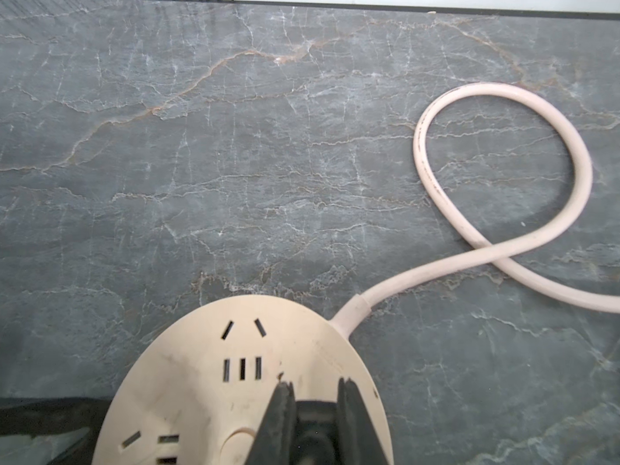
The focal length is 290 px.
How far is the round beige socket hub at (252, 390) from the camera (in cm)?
11.0
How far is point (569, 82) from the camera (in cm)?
19.9
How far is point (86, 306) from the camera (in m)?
0.16
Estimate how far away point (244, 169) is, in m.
0.19
